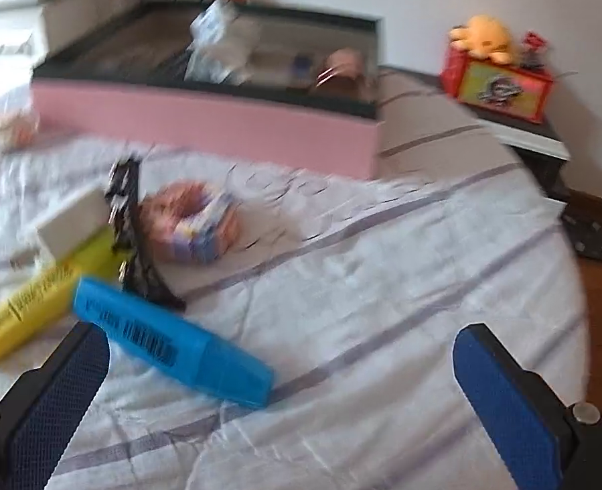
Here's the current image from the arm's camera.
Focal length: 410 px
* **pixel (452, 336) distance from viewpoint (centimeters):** 19.3
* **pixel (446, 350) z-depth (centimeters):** 18.7
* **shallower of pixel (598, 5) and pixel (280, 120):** pixel (280, 120)
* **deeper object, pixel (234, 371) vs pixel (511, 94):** pixel (511, 94)
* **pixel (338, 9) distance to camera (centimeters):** 118.0
